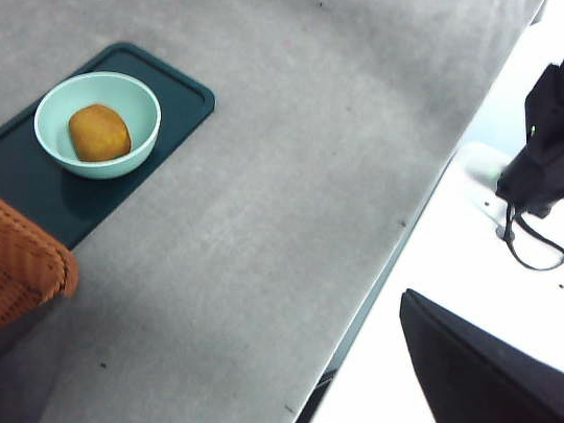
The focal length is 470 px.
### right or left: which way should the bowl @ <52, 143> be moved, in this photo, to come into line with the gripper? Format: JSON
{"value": "right"}

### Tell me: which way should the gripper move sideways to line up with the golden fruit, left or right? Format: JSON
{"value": "left"}

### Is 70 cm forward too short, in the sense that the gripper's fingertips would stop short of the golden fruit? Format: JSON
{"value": false}

